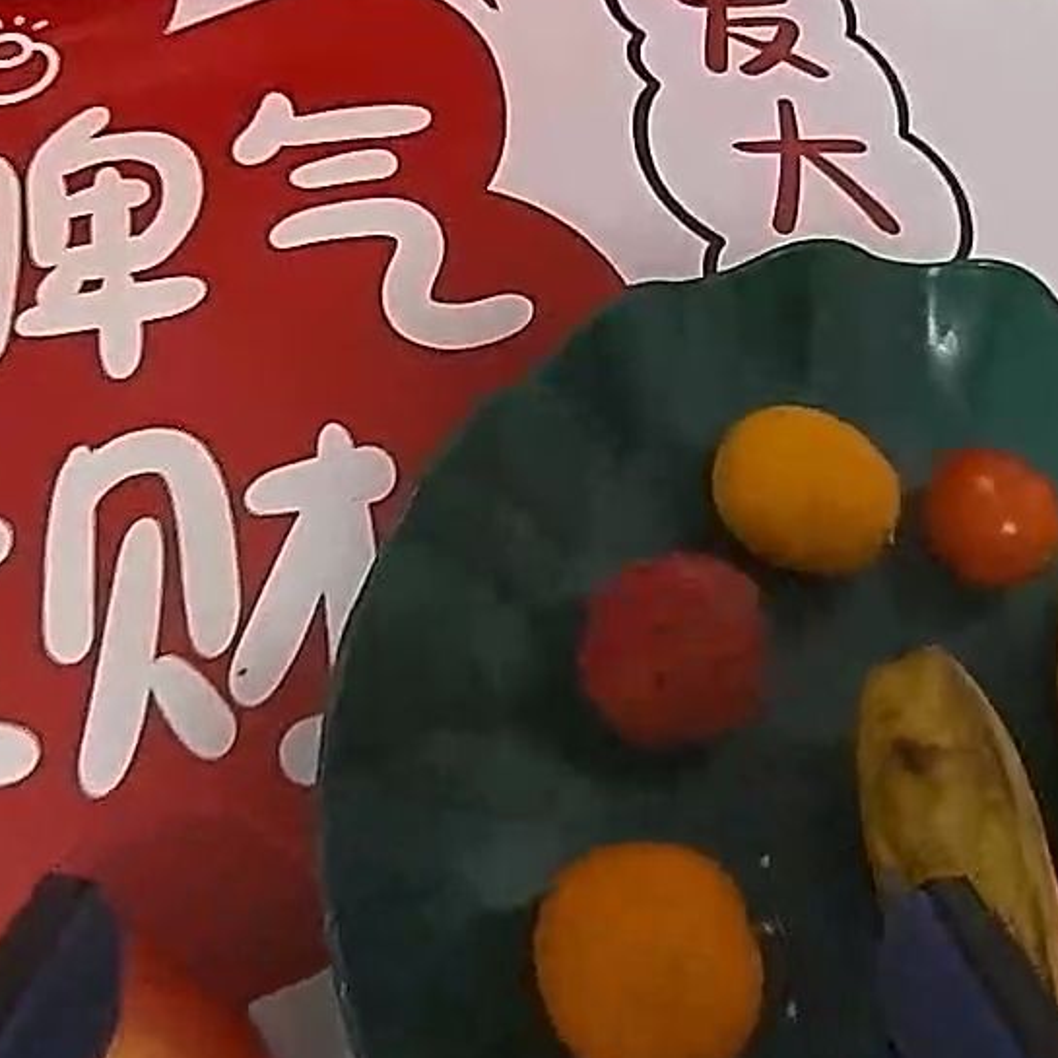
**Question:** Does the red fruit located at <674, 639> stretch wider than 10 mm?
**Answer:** yes

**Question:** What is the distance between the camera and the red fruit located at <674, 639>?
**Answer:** 201 mm

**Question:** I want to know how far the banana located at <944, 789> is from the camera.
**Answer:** 183 mm

